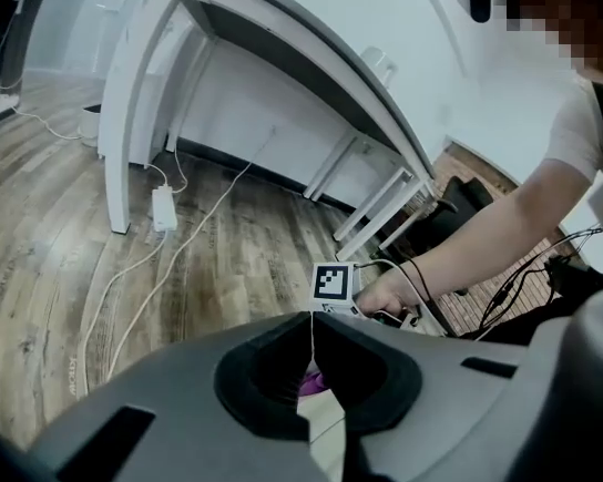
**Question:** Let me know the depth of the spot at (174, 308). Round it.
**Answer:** The camera sees the spot at (174, 308) at a depth of 40 centimetres.

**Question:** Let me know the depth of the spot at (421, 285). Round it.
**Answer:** The camera sees the spot at (421, 285) at a depth of 21 centimetres.

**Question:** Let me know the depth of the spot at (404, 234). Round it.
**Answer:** The camera sees the spot at (404, 234) at a depth of 156 centimetres.

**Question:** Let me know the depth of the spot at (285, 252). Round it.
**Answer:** The camera sees the spot at (285, 252) at a depth of 84 centimetres.

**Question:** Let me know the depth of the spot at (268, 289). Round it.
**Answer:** The camera sees the spot at (268, 289) at a depth of 63 centimetres.

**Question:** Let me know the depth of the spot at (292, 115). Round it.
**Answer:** The camera sees the spot at (292, 115) at a depth of 93 centimetres.

